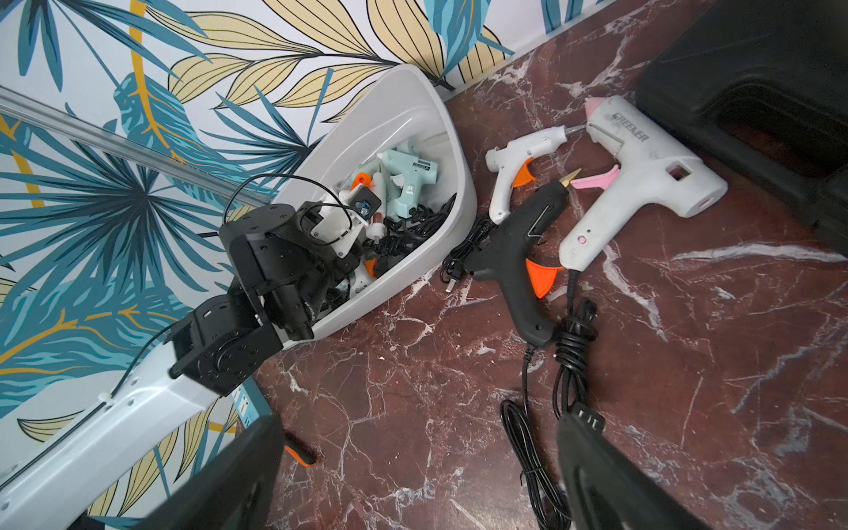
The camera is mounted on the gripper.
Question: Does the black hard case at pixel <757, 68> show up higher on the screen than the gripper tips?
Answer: yes

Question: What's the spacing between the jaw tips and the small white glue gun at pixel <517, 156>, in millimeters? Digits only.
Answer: 373

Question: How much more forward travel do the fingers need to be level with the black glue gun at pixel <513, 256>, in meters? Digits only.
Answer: 0.260

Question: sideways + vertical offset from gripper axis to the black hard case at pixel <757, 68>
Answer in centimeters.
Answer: right: 26.6 / up: 11.0

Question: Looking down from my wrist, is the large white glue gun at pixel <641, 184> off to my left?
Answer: no

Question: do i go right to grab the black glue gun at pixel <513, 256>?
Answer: yes

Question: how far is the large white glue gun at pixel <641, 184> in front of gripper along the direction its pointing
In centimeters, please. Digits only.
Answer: 23.0

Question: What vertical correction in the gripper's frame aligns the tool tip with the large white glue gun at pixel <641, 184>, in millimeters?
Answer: up: 21

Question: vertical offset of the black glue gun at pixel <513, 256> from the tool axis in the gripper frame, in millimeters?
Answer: down: 66

